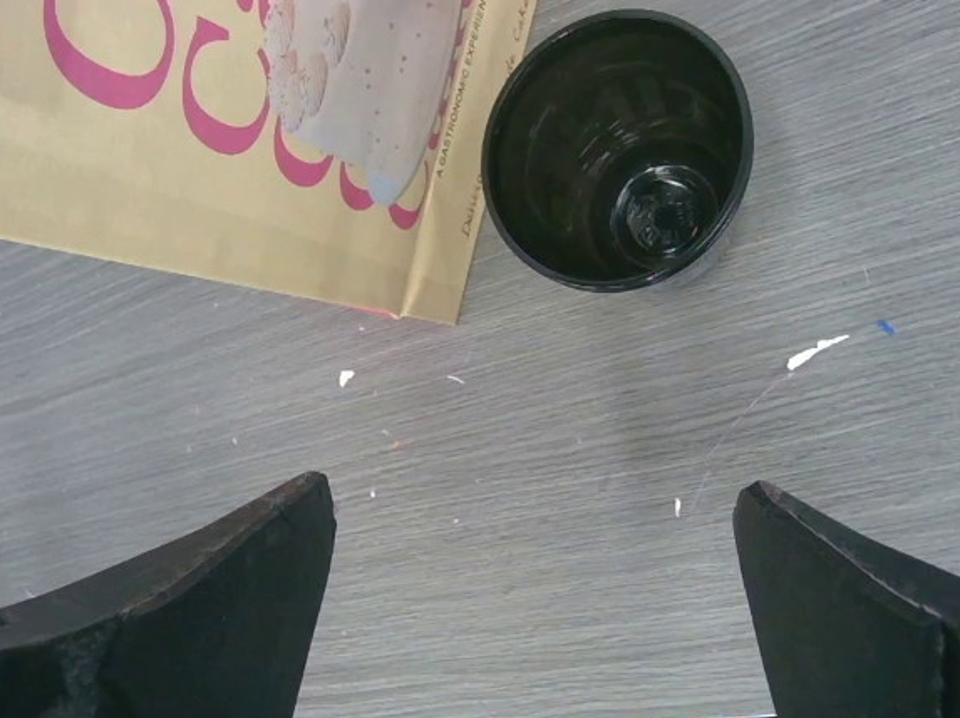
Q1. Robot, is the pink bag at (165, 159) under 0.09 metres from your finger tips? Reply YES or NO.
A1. NO

